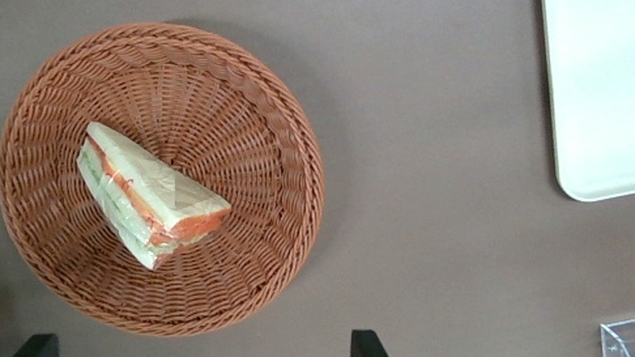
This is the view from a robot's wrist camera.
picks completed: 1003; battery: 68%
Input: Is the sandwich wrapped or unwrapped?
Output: Wrapped in clear film.
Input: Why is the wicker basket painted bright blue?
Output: It's reddish-brown, not blue.
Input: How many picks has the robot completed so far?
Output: The robot has completed 1003 picks.
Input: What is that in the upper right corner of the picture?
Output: A white tray.
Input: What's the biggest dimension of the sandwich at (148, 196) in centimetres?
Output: 13.0 cm.
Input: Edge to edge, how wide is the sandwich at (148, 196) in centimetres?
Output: 7.5 cm.
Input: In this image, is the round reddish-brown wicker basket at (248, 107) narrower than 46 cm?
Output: Yes.
